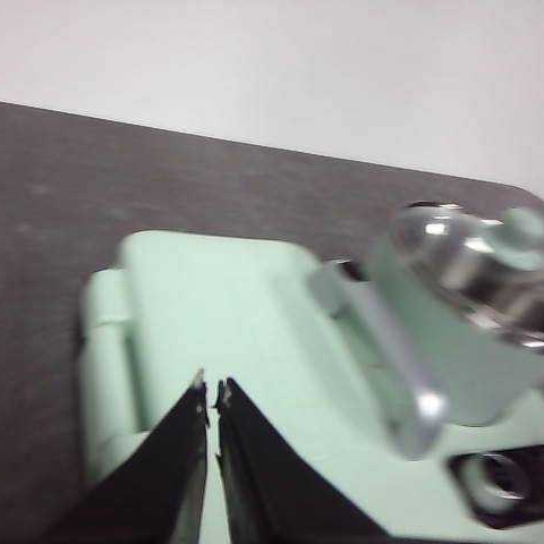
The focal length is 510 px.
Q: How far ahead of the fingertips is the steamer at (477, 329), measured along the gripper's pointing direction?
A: About 18.8 centimeters.
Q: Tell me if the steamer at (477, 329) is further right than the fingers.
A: yep
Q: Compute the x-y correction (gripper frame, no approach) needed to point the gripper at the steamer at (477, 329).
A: Right by 16.5 centimeters, down by 7.7 centimeters.
